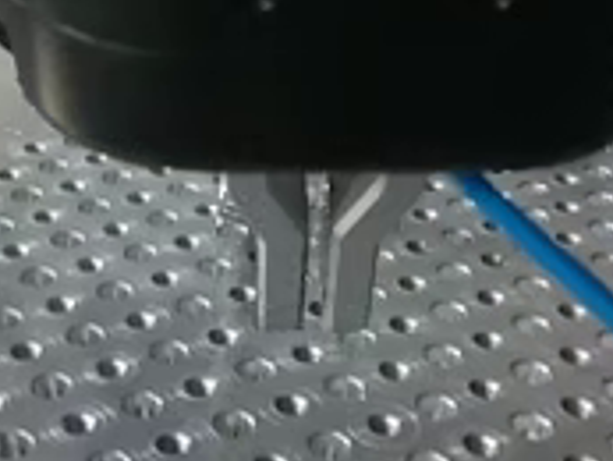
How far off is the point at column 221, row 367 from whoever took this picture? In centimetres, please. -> 23.8 centimetres
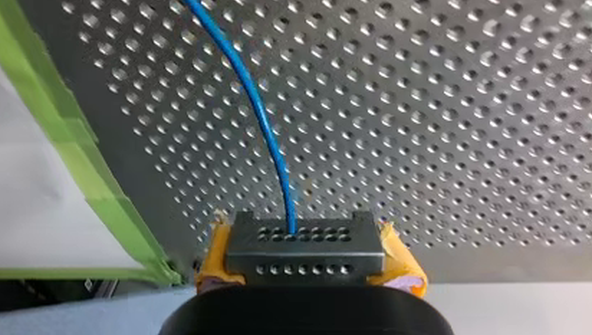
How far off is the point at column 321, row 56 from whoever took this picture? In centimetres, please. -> 27.7 centimetres
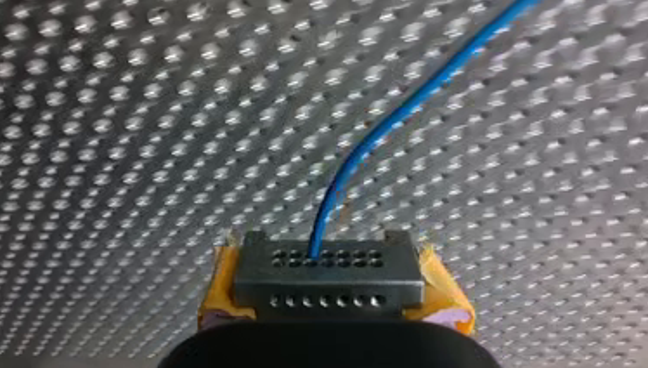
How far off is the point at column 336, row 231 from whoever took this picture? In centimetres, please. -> 34.3 centimetres
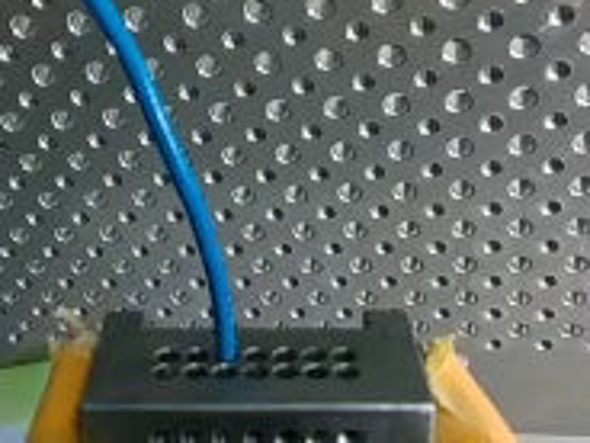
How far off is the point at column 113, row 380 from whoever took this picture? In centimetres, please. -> 11.0 centimetres
